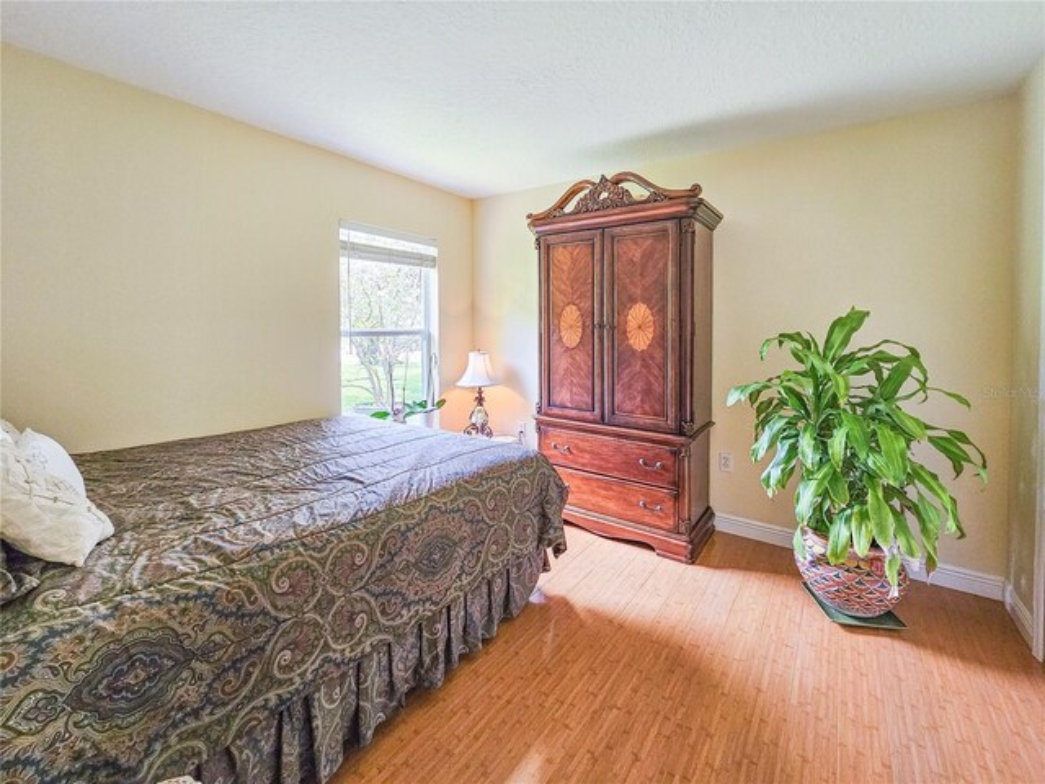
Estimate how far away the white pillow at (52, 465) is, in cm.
146.2
